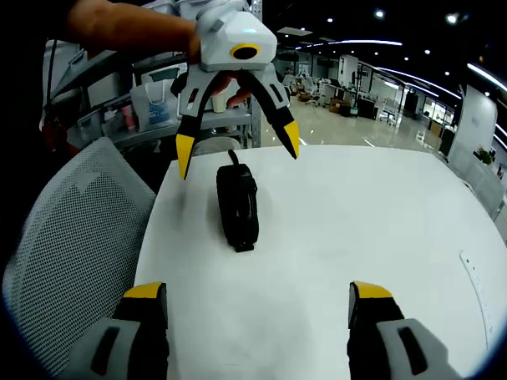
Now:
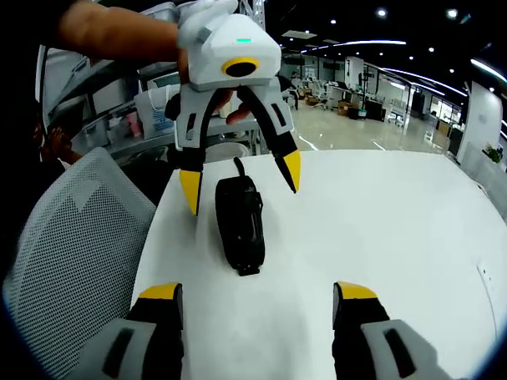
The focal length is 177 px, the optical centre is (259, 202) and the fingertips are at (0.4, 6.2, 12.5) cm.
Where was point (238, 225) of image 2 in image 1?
[236, 203]
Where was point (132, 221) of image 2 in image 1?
[133, 205]
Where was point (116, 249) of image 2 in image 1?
[118, 231]
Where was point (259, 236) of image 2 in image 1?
[254, 216]
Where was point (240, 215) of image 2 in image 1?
[238, 195]
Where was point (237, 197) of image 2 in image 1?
[235, 180]
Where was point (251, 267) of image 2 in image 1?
[247, 243]
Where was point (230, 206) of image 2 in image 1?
[229, 187]
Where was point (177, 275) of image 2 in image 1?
[178, 253]
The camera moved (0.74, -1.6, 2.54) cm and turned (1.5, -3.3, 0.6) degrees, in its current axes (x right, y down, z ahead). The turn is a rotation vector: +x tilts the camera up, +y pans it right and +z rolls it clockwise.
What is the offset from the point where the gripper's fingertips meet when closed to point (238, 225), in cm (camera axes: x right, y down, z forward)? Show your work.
Match in image 1: (236, 203)
Lens distortion: small
Without the rotation = (236, 203) rotated by (-1.5, 3.3, -0.6) degrees = (246, 208)
Shift in y = 208 - 225 = -17 px
Pixels from centre = 208 - 202 = 6 px
Depth = (focal length * move down - pixels from centre * move ahead) / shift = (177 * (-1.6) - 6 * 2.54) / (-17) = (-283.2 - 15.24) / (-17) = -298.44 / (-17) = 17.6 cm
Right of the camera = (x - centre x) * depth / focal length = (238 - 259) * 17.6 / 177 = -2.1 cm
Down from the camera = (y - centre y) * depth / focal length = (225 - 202) * 17.6 / 177 = 2.3 cm
Offset = (right, down, depth) - fingertips = (-2.1, 2.3, 17.6) - (0.4, 6.2, 12.5) = (-2.5, -3.9, 5.1) cm
Between the fingers? no
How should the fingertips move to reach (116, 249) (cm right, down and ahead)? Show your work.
Match in image 1: (118, 231)
Lens distortion: too large to triangulate
Estimated depth: about 19.3 cm
Right of the camera: about -21.3 cm
Down from the camera: about 7.0 cm
Offset = (right, down, depth) - fingertips = (-21.3, 7.0, 19.3) - (0.4, 6.2, 12.5) = (-21.7, 0.8, 6.8) cm
Between the fingers? no
